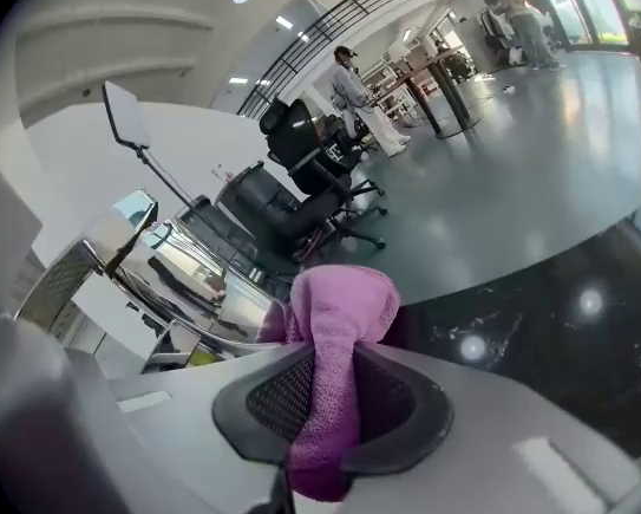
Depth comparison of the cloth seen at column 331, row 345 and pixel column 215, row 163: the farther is pixel column 215, row 163.
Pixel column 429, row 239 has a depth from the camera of 84.9cm.
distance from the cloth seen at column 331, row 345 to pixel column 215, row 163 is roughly 231.4cm
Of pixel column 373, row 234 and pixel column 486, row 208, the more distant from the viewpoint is pixel column 373, row 234.
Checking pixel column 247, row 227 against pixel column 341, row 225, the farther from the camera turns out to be pixel column 247, row 227.
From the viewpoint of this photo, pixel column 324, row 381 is 9.1cm away.
